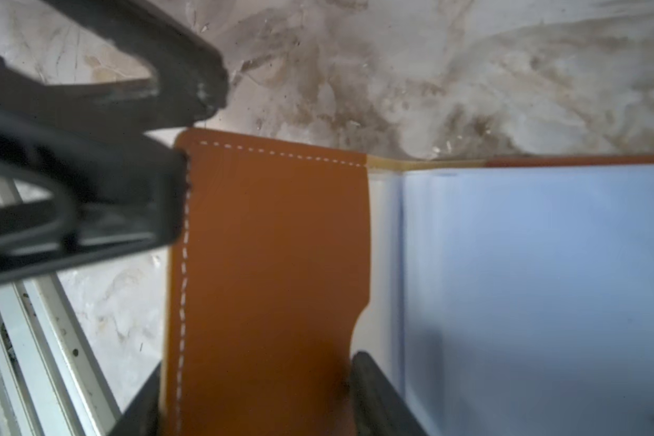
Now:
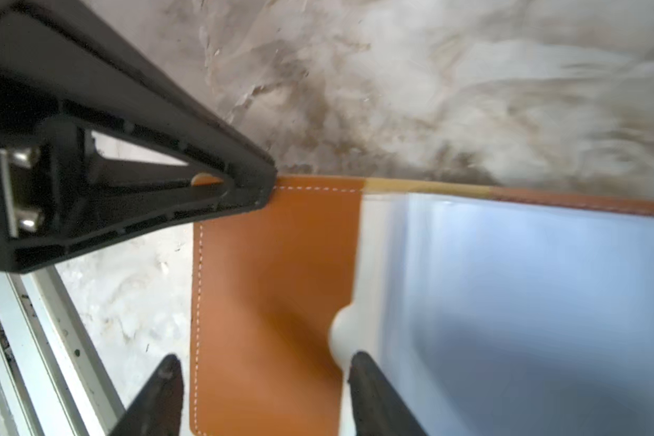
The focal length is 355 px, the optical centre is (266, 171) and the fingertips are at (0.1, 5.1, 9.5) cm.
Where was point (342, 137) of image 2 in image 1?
[339, 109]
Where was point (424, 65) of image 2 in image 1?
[429, 19]
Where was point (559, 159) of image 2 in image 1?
[597, 117]
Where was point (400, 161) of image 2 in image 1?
[405, 133]
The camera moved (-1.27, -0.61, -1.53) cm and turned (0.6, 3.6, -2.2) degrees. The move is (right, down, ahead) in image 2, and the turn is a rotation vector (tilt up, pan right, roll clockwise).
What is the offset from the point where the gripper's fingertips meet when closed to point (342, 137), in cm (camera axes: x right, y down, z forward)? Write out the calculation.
Same point in image 1: (339, 109)
Lens distortion: small
Without the rotation = (339, 109) rotated by (-0.6, -3.6, 2.2) degrees = (318, 116)
Disparity in x = 318 - 342 = -24 px
Pixels from centre = 318 - 266 = 52 px
Depth = (focal length * move right - pixels from centre * move ahead) / disparity = (355 * (-1.27) - 52 * (-1.53)) / (-24) = (-450.85 - (-79.56)) / (-24) = -371.29 / (-24) = 15.5 cm
Right of the camera = (x - centre x) * depth / focal length = (342 - 266) * 15.5 / 355 = 3.3 cm
Down from the camera = (y - centre y) * depth / focal length = (137 - 171) * 15.5 / 355 = -1.5 cm
Offset = (right, down, depth) - fingertips = (3.3, -1.5, 15.5) - (0.1, 5.1, 9.5) = (3.2, -6.6, 6.0) cm
Between the fingers? no
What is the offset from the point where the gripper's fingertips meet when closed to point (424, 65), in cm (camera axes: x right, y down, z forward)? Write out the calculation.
Same point in image 1: (429, 19)
Lens distortion: small
Without the rotation = (429, 19) rotated by (-0.6, -3.6, 2.2) degrees = (407, 33)
Disparity in y = 33 - 65 = -32 px
Pixels from centre = 33 - 171 = -138 px
Depth = (focal length * move down - pixels from centre * move ahead) / disparity = (355 * (-0.61) - (-138) * (-1.53)) / (-32) = (-216.55 - 211.14) / (-32) = -427.69 / (-32) = 13.4 cm
Right of the camera ~ 6.0 cm
Down from the camera ~ -3.8 cm
Offset = (right, down, depth) - fingertips = (6.0, -3.8, 13.4) - (0.1, 5.1, 9.5) = (5.9, -8.9, 3.9) cm
Between the fingers? no
